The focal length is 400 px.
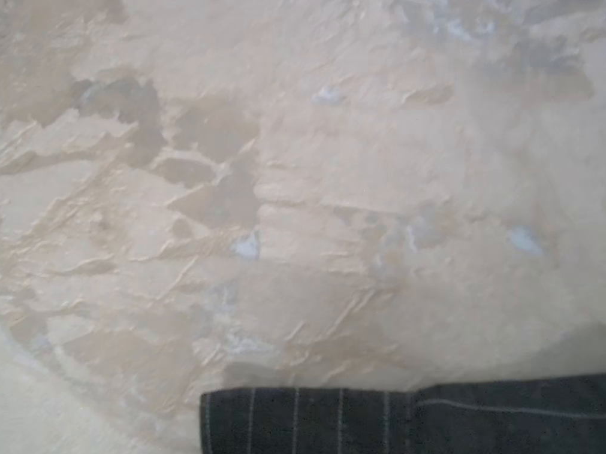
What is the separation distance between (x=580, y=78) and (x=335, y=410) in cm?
11.7

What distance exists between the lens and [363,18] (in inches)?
5.84

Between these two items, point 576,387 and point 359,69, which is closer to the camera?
point 576,387

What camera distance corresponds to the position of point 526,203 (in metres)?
0.120

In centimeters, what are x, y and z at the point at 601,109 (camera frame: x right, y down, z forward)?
(8.5, -3.1, 13.0)

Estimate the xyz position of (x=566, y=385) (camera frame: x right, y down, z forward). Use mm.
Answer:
(62, 36, 98)

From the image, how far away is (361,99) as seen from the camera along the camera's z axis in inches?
5.37

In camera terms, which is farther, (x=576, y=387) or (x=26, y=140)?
(x=26, y=140)

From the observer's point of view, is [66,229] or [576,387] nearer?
[576,387]

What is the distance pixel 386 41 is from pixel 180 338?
11.2cm

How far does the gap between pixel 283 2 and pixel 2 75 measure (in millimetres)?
110

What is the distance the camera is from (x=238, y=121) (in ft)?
0.448

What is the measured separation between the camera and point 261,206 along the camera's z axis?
12.5 cm

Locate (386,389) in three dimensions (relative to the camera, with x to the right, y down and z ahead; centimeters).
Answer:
(2.1, 4.0, 10.3)

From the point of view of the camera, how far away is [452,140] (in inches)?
5.07

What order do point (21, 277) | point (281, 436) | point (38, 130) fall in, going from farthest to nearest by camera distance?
point (38, 130)
point (21, 277)
point (281, 436)

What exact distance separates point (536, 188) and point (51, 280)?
5.75 inches

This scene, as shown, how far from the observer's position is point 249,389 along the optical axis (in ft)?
0.340

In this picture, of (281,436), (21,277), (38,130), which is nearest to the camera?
(281,436)

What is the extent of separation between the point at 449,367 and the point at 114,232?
10.5 cm

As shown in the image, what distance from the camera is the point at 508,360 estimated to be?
105 millimetres

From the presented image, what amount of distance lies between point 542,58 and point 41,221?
0.166 metres

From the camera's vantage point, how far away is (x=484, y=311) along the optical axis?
109mm
